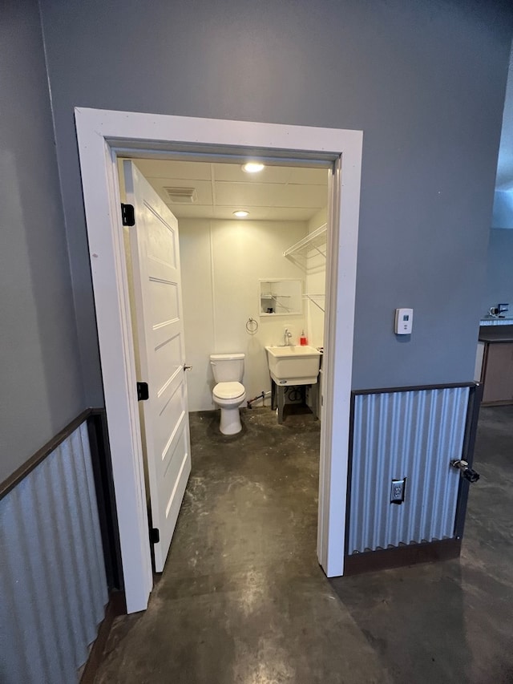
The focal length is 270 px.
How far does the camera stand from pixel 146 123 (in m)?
0.95

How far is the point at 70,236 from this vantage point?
3.26ft

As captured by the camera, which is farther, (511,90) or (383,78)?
(511,90)

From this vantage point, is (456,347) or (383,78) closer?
(383,78)

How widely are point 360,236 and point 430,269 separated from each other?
377 mm

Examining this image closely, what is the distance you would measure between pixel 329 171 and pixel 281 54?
423mm

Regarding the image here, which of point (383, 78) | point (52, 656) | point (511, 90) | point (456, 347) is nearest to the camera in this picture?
point (52, 656)

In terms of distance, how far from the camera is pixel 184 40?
37.0 inches

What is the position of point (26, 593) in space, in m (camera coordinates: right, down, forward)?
(-0.62, 0.67, 0.73)

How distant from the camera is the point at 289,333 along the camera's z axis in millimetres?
3416

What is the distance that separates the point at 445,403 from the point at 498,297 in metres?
4.06

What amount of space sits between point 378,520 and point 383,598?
32 centimetres

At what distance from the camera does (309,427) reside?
2.95 metres

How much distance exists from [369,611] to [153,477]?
117 centimetres

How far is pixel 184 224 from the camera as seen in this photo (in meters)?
3.08

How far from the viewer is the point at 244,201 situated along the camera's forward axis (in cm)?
256

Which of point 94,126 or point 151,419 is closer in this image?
point 94,126

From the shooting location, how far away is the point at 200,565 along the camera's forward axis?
1472mm

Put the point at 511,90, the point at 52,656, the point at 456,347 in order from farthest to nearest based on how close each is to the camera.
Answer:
the point at 511,90, the point at 456,347, the point at 52,656

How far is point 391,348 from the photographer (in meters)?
1.26

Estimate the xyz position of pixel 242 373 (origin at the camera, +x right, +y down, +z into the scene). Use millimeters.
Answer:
(-167, 372, 3246)

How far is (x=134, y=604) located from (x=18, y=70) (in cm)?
202

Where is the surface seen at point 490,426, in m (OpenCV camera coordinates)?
(2.63, 0.96, 3.07)
